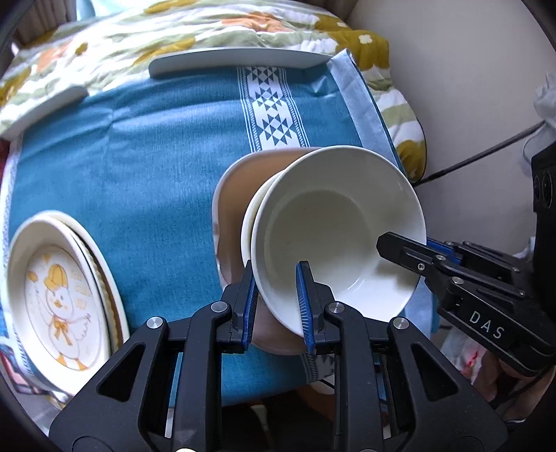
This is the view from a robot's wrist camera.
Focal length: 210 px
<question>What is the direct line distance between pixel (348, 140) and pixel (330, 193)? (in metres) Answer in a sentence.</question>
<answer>The segment joining pixel (348, 140) and pixel (330, 193) has a length of 0.152 metres.</answer>
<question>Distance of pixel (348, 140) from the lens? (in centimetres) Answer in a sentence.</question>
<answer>Pixel (348, 140) sits 26.8 centimetres from the camera.</answer>
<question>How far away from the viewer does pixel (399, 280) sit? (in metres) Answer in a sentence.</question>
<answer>The depth of pixel (399, 280) is 0.135 metres.</answer>
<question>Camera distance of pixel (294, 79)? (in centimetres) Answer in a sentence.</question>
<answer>In camera coordinates, pixel (294, 79) has a depth of 28.0 centimetres.</answer>
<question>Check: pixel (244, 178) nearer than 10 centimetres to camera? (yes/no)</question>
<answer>no</answer>
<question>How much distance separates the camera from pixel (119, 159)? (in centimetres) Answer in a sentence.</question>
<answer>In this image, the depth of pixel (119, 159) is roughly 18.8 centimetres.</answer>
